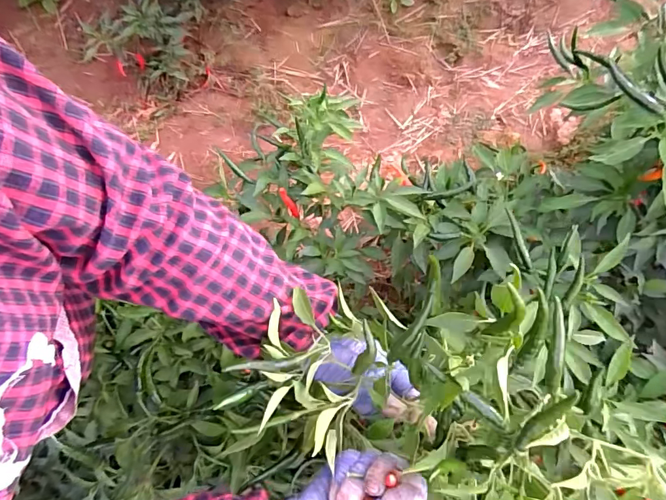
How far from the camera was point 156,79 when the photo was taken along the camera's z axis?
1.19 metres

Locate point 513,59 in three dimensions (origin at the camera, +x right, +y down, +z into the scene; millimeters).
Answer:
(552, -580, 1309)

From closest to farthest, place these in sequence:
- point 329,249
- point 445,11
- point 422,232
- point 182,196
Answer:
point 182,196 < point 422,232 < point 329,249 < point 445,11

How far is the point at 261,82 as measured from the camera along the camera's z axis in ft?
4.01

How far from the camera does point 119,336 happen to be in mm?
531

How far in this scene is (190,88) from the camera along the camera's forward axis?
4.069ft

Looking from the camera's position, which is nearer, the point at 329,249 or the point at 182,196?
the point at 182,196

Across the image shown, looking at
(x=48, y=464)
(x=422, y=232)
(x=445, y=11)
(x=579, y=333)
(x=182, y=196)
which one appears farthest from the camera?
(x=445, y=11)

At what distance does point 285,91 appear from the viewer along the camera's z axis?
1229 mm

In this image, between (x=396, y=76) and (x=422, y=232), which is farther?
(x=396, y=76)

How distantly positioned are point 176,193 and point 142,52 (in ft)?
3.35

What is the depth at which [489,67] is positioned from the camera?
1.30 m

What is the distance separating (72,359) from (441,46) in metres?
1.32

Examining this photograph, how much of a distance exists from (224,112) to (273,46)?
0.25 metres

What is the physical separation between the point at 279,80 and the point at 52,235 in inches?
42.56

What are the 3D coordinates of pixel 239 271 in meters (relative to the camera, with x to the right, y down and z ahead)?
(-0.079, 0.018, 0.359)

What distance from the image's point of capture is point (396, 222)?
586 mm

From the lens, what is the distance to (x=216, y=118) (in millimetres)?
1212

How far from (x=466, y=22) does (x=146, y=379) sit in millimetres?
1345

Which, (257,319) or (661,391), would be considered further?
(661,391)

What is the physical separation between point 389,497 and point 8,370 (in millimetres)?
263

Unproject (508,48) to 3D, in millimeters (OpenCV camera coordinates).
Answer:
(539, -622, 1321)

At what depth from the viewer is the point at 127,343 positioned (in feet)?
1.73
